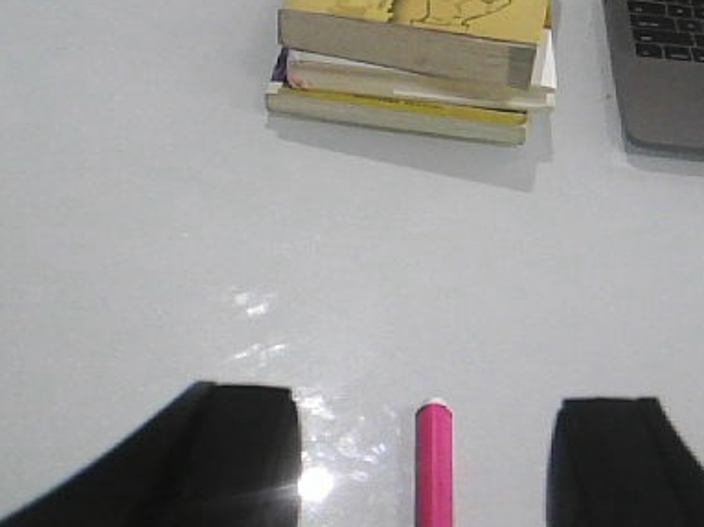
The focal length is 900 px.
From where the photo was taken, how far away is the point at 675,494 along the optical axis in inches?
3.60

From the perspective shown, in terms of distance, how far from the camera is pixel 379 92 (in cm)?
52.4

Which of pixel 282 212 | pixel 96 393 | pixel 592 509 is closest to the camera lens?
pixel 592 509

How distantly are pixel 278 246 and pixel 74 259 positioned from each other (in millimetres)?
97

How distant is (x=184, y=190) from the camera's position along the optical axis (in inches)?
19.29

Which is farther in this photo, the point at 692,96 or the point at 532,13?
the point at 692,96

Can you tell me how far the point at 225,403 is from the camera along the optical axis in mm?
113

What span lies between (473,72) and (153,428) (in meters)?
0.425

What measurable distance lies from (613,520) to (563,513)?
0.046ft

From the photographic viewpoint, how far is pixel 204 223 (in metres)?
0.474

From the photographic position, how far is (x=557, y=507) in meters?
0.105

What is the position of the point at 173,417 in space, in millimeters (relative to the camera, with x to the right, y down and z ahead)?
(-20, 18, 106)

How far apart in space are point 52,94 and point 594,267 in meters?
0.325

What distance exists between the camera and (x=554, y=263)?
0.461 m

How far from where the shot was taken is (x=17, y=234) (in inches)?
18.24

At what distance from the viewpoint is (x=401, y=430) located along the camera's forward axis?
0.390 metres

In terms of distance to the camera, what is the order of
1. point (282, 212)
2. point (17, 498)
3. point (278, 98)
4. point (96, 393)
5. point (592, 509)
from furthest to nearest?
point (278, 98), point (282, 212), point (96, 393), point (17, 498), point (592, 509)

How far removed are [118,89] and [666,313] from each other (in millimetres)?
339

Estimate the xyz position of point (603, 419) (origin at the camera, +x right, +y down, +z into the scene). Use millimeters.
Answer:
(30, 19, 106)

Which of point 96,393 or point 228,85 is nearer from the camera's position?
point 96,393

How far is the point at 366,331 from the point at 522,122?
0.568 ft

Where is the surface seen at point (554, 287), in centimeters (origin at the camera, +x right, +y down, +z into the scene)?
(10.2, 1.2, 45.0)

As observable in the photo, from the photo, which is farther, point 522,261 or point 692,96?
point 692,96
